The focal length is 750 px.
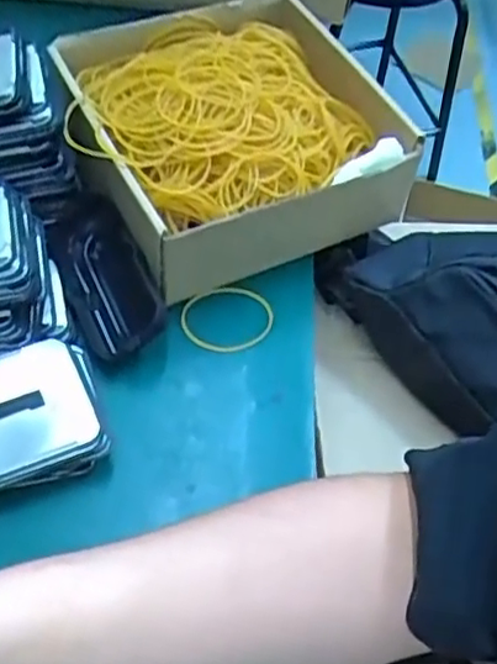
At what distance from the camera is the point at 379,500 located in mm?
355

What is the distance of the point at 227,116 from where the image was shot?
1.586 feet

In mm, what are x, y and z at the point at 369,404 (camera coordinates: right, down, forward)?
(85, 51, 527)

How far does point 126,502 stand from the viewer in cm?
41.8

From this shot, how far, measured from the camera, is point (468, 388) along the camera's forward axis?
1.570 feet

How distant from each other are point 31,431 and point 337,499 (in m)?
0.170

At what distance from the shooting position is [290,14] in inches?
22.02

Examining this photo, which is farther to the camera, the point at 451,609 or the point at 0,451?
the point at 0,451

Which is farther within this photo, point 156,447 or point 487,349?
point 487,349

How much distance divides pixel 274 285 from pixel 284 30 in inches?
7.56

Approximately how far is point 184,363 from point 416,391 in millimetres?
176

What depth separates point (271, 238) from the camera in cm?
48.4

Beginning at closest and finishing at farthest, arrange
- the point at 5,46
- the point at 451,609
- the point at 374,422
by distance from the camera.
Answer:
the point at 451,609
the point at 5,46
the point at 374,422

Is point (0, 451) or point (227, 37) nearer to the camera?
point (0, 451)

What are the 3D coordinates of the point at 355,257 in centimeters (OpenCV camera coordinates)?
(8.1, -5.6, 57.7)

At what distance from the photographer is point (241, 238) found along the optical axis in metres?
0.471

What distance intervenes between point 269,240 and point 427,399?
6.42 inches

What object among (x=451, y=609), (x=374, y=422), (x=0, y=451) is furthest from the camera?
(x=374, y=422)

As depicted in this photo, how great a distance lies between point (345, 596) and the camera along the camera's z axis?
33.7cm

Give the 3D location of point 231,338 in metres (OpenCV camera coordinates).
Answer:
(-0.011, 0.005, 0.484)

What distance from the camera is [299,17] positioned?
0.558m

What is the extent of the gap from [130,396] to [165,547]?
0.484ft

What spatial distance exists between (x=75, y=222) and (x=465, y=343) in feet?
0.880
